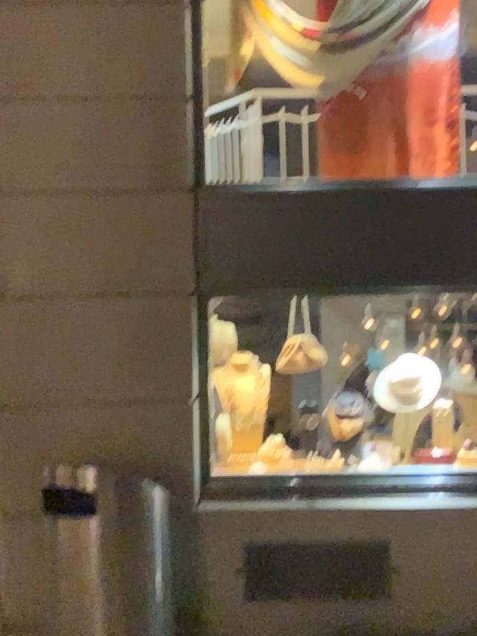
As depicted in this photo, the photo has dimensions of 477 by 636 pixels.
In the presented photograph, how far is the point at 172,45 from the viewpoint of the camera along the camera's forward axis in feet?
15.7

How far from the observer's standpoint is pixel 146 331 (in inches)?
192

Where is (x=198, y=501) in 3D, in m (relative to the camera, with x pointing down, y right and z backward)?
(0.81, -0.17, -4.95)

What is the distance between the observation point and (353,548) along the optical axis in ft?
16.1

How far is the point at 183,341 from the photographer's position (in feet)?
16.0

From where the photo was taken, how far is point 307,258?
4927 mm

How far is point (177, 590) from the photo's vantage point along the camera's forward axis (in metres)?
4.98

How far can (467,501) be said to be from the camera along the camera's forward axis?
16.0ft

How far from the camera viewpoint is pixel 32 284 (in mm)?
4872

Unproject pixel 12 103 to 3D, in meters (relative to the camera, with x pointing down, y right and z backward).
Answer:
(-0.94, -0.99, -4.81)

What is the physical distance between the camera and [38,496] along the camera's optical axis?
4.64 m

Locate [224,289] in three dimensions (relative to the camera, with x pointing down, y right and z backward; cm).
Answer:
(-13, -6, -499)
